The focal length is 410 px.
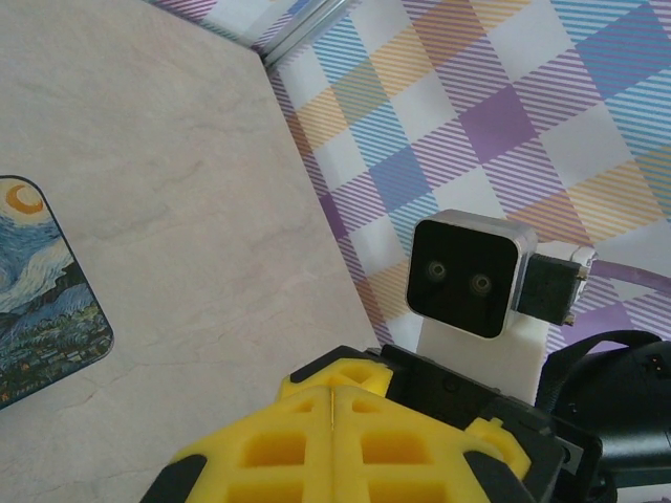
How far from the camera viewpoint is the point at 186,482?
0.06 metres

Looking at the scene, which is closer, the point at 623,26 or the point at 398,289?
the point at 623,26

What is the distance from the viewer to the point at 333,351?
0.535 ft

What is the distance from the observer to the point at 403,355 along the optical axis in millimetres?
174

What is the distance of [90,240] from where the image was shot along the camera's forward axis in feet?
1.18

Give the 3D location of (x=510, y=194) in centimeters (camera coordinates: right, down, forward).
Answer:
(27.6, -9.0, 62.8)

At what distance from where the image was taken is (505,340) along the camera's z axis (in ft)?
0.52

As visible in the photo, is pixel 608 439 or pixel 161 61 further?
pixel 161 61

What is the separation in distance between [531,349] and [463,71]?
23.64 inches

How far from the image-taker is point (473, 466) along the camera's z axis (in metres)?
0.06

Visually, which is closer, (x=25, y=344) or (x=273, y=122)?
(x=25, y=344)

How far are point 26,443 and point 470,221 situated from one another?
31.1 centimetres

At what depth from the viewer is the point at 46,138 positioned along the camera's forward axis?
365 mm

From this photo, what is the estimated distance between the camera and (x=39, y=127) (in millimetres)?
364

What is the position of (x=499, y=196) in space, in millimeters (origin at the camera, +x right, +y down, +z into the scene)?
(264, -88, 636)

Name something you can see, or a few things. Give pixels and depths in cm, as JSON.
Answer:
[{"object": "tin", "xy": [42, 304], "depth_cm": 24.2}]

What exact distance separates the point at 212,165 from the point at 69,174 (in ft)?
0.61

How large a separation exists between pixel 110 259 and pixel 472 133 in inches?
21.32
